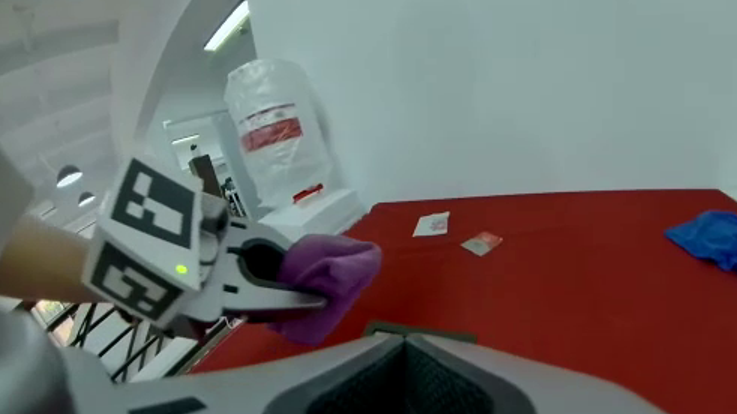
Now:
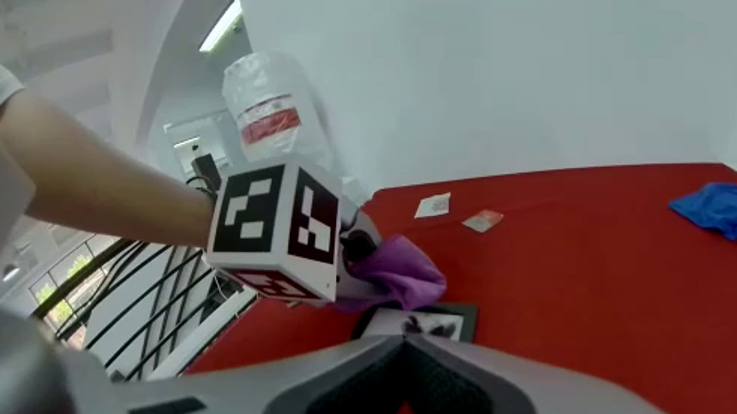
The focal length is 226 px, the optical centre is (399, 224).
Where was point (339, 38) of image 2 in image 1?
[346, 49]
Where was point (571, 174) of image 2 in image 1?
[569, 198]
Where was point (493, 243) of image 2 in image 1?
[491, 267]
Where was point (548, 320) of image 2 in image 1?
[544, 350]
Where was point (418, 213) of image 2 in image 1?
[416, 232]
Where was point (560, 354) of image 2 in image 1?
hidden
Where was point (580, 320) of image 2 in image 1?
[575, 351]
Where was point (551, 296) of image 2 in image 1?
[548, 326]
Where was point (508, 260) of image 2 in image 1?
[506, 286]
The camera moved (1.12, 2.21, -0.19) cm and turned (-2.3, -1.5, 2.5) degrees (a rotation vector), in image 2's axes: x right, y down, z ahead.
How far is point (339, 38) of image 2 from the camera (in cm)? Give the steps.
Same point in image 1: (346, 49)
Lens distortion: too large to triangulate
Depth: about 62.1 cm
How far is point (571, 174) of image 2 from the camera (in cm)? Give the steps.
Same point in image 1: (569, 198)
Lens distortion: too large to triangulate
Depth: about 52.2 cm
